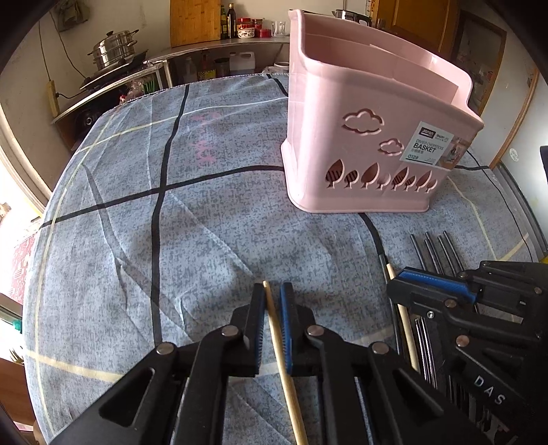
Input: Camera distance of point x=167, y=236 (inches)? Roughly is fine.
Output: 6
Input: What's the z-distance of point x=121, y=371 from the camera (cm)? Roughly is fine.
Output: 9
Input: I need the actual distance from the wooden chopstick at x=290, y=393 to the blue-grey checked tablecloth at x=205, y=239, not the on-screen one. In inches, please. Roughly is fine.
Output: 4
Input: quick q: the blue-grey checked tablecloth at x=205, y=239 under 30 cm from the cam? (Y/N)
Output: Y
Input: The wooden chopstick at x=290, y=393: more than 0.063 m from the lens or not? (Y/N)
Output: Y
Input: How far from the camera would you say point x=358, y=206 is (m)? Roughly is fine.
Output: 0.16
